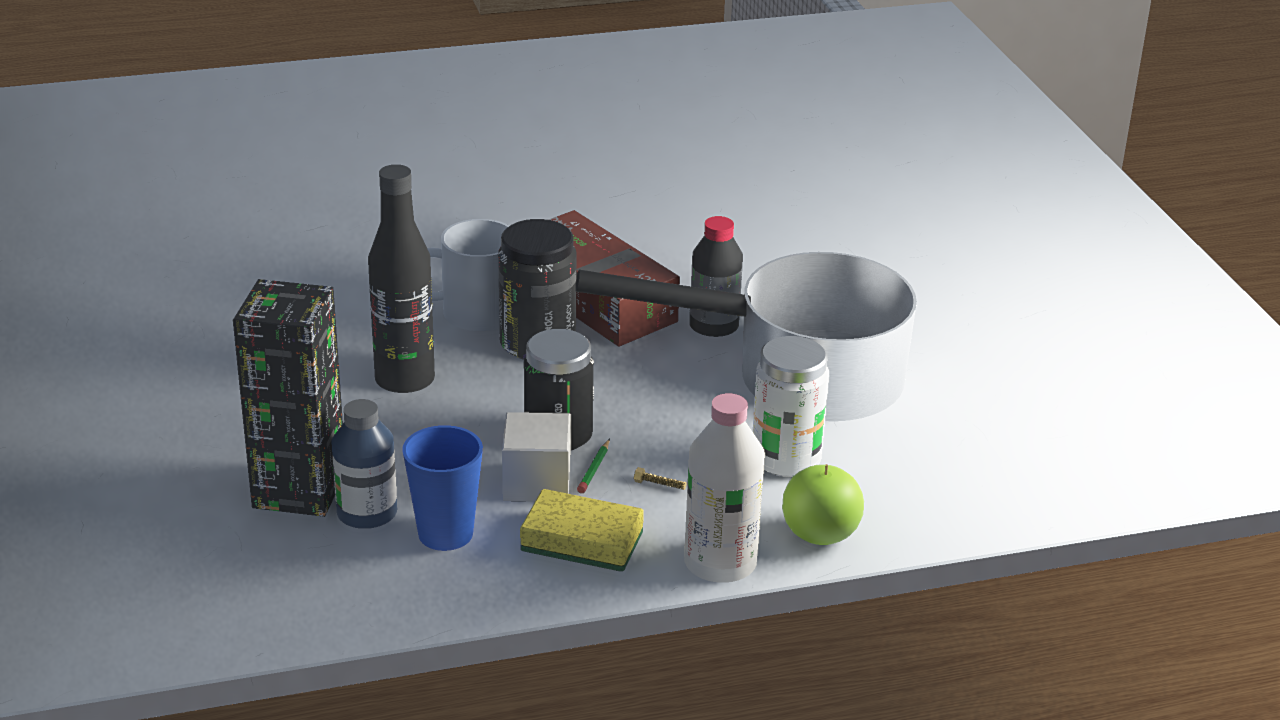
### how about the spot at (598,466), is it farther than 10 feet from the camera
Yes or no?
No.

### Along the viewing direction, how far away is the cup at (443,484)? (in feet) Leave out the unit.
5.7

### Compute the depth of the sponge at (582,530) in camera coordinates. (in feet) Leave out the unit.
5.8

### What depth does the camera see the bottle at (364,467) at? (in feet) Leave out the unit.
5.8

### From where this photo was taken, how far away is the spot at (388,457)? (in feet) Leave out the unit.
5.8

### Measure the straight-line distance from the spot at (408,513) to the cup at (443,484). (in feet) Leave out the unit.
0.4

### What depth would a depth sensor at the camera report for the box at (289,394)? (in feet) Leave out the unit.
5.7

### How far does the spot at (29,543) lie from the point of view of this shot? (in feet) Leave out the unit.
5.8

